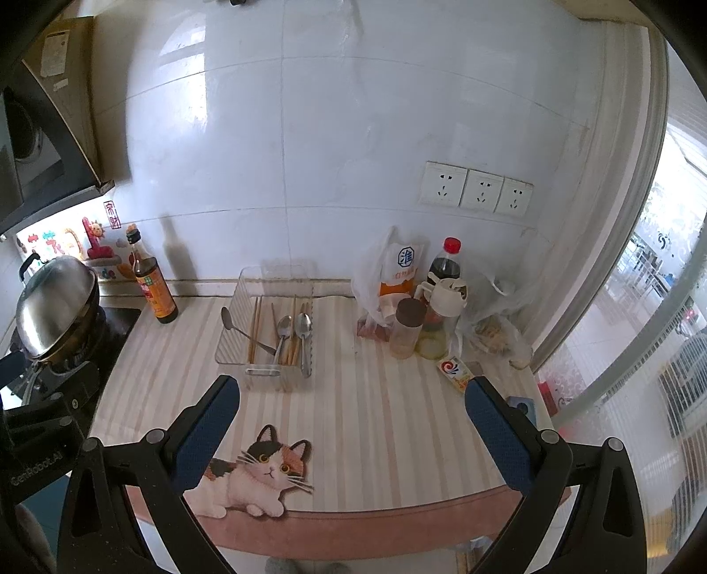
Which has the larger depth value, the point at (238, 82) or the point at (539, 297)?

the point at (539, 297)

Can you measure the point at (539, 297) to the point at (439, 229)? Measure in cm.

around 30.7 centimeters

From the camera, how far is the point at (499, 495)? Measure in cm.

around 33.5 centimeters

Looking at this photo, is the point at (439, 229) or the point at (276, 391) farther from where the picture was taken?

the point at (439, 229)

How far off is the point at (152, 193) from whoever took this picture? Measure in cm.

around 44.4 centimeters

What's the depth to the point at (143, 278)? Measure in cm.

around 46.3 centimeters

